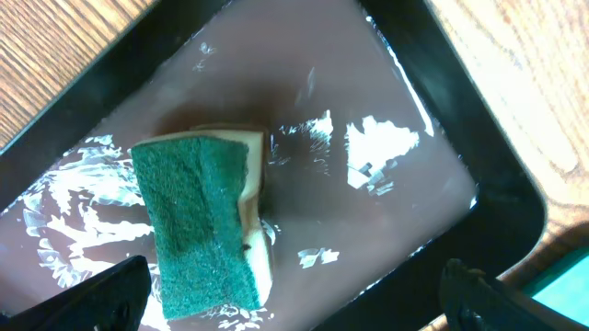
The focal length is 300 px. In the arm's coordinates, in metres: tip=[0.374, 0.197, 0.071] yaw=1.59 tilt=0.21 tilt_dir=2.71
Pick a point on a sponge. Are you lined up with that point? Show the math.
Sponge: pixel (197, 165)
Going straight down, the gripper lands at: (282, 193)
Gap right in the picture ≈ -0.034 m
Gap up in the picture ≈ 0.027 m
Picture right, in the arm's axes = (cos(yaw), sin(yaw)) = (cos(1.59), sin(1.59)) = (-0.019, 1.000)
Picture up, in the arm's axes = (-sin(yaw), cos(yaw)) = (-1.000, -0.019)
Move = gap right × picture right + gap up × picture up = -0.034 × (-0.019, 1.000) + 0.027 × (-1.000, -0.019) = (-0.026, -0.035) m
Target = tip + move = (0.374, 0.197) + (-0.026, -0.035) = (0.348, 0.162) m
Length of the move = √((-0.026)² + (-0.035)²) = 0.044 m
Lined up (within 0.02 m)? 0.044 ≥ 0.02, so no
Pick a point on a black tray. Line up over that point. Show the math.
Black tray: pixel (491, 239)
Going straight down, the gripper lands at: (282, 193)
Gap right in the picture ≈ 0.112 m
Gap up in the picture ≈ -0.021 m
Picture right, in the arm's axes = (cos(yaw), sin(yaw)) = (cos(1.59), sin(1.59)) = (-0.019, 1.000)
Picture up, in the arm's axes = (-sin(yaw), cos(yaw)) = (-1.000, -0.019)
Move = gap right × picture right + gap up × picture up = 0.112 × (-0.019, 1.000) + (-0.021) × (-1.000, -0.019) = (0.019, 0.112) m
Target = tip + move = (0.374, 0.197) + (0.019, 0.112) = (0.393, 0.309) m
Length of the move = √(0.019² + 0.112²) = 0.114 m
Lined up before moving (within 0.02 m)? 0.114 ≥ 0.02, so no
